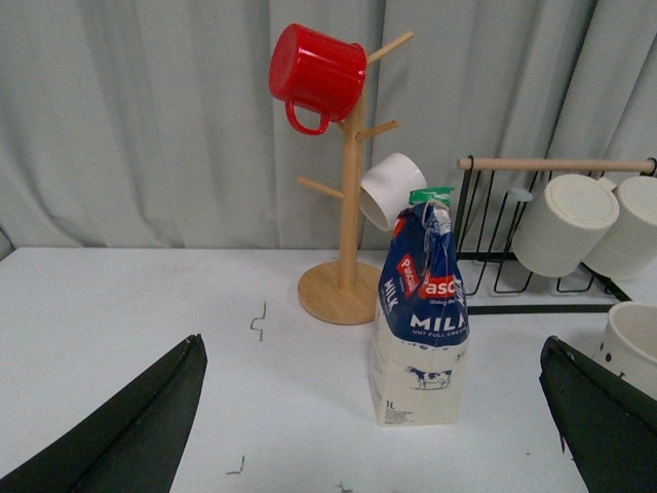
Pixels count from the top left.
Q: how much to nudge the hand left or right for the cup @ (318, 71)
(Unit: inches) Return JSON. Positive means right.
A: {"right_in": -0.7}
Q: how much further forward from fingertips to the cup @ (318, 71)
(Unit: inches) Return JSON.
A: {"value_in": 12.3}
